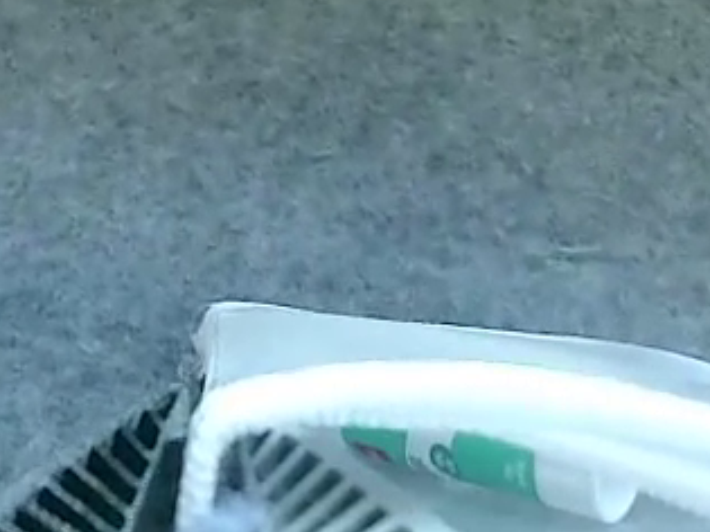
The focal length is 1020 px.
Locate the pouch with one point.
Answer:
(695, 497)

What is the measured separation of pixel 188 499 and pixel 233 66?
9.72 inches

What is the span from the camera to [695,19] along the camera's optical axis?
14.18 inches

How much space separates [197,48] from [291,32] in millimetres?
33

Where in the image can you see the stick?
[476, 467]

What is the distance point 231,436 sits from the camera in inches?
4.56

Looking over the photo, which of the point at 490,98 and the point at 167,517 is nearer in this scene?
the point at 167,517

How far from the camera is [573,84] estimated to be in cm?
34.4

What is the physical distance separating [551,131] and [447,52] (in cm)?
4.5

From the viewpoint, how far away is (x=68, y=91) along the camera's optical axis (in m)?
0.331

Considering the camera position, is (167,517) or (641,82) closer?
(167,517)

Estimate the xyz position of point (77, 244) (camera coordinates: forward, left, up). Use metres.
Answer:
(0.304, 0.085, 0.007)

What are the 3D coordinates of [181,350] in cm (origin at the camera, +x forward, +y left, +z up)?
(28.9, 5.0, -2.4)

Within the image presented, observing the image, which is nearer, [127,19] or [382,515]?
[382,515]

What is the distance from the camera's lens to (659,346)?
30.0 centimetres

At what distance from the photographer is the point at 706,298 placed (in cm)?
30.8

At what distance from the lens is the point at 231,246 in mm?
307

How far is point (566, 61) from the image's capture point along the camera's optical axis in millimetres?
349

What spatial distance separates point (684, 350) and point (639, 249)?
0.110 ft
